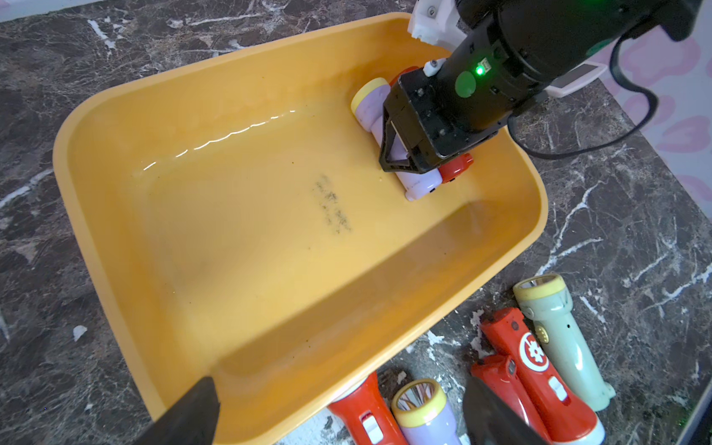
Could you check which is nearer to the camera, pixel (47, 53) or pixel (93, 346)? pixel (93, 346)
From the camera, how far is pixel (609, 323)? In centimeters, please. 34.7 centimeters
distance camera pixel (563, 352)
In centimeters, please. 28.1 centimeters
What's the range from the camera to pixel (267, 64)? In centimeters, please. 24.8 centimeters
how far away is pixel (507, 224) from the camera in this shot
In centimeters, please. 29.8 centimeters
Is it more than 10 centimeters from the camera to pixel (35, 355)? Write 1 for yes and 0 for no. 1
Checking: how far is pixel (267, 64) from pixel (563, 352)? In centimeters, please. 37.2 centimeters
